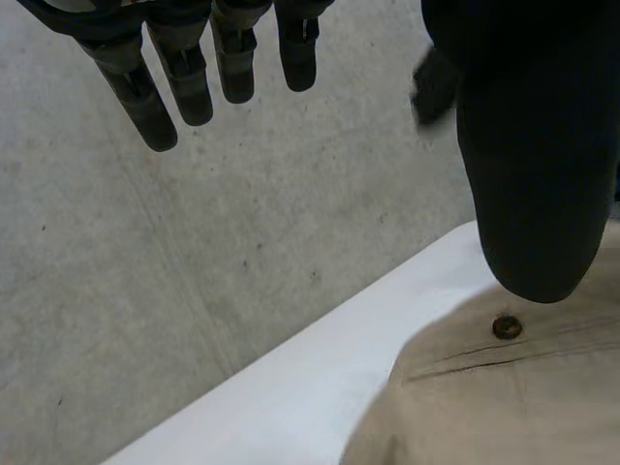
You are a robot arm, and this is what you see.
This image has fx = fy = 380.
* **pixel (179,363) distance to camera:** 0.572m
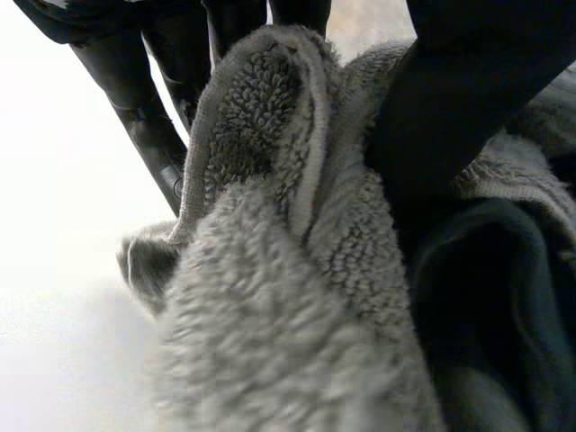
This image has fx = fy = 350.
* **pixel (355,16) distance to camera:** 0.438m
